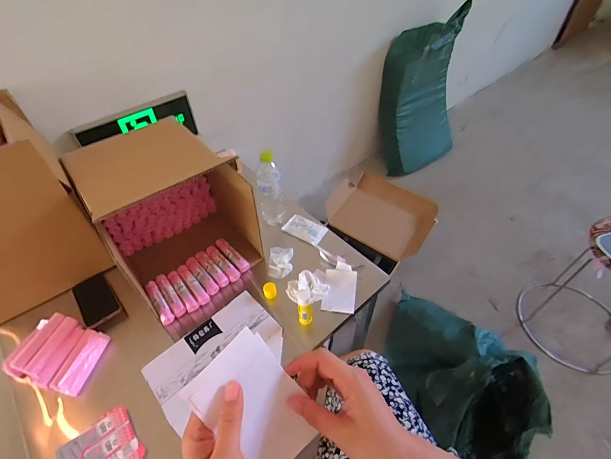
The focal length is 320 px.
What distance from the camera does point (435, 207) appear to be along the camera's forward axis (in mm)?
1501

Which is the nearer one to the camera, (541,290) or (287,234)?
(287,234)

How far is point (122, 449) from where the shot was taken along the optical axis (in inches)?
23.38

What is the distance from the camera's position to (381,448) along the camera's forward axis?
296 millimetres

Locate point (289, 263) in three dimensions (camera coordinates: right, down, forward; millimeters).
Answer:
(-44, 93, 881)

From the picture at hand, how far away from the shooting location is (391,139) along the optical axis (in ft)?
6.391

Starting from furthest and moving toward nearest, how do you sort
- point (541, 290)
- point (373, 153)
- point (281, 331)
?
point (373, 153), point (541, 290), point (281, 331)

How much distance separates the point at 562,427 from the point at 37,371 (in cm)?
146.4

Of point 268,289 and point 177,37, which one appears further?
point 177,37

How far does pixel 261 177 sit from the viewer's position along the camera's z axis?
2.924 ft

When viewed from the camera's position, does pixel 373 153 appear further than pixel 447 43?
Yes

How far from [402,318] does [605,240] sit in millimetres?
660

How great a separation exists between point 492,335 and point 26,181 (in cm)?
113.7

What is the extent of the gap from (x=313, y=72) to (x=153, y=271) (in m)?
1.381

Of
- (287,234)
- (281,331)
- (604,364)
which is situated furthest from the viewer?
(604,364)

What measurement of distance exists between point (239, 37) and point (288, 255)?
98.8cm

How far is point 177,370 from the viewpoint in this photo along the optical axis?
0.695 m

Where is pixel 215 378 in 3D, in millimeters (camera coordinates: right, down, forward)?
(-80, 133, 289)

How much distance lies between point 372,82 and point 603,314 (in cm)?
155.8

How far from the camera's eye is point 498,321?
1.402 meters

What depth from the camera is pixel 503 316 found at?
138.9cm

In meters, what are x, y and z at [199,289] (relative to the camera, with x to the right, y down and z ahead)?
(-0.264, 0.151, 0.807)

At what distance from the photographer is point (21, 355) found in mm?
680
